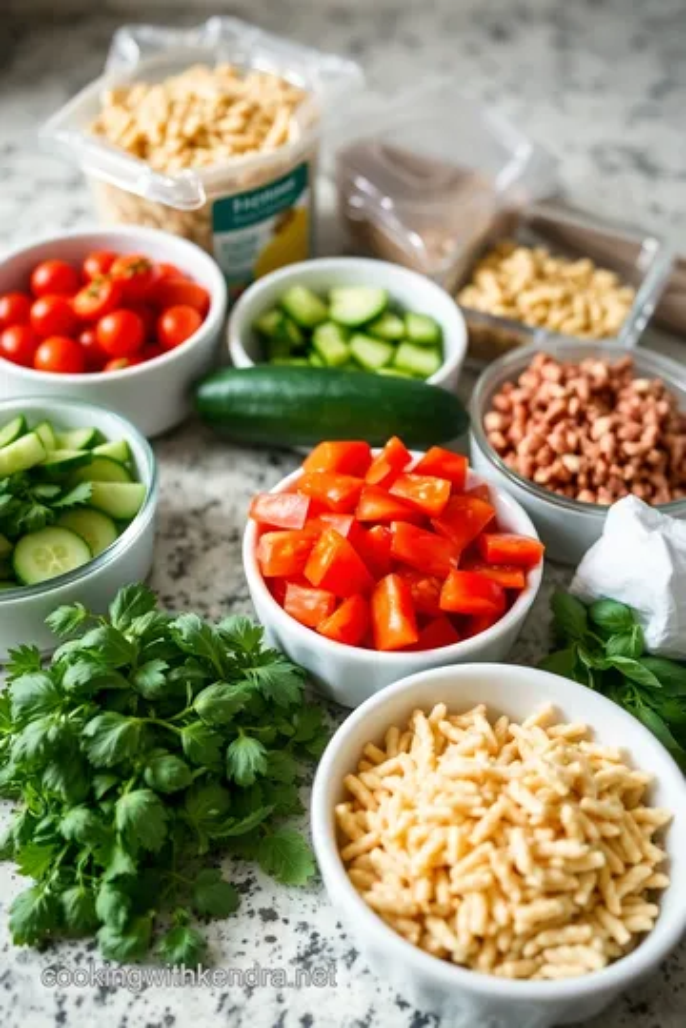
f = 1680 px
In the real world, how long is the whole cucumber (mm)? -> ~129 millimeters
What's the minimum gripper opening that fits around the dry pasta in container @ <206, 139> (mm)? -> ~112 millimeters
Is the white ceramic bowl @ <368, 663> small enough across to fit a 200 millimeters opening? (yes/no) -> yes
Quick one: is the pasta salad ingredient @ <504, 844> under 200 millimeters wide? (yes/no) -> yes
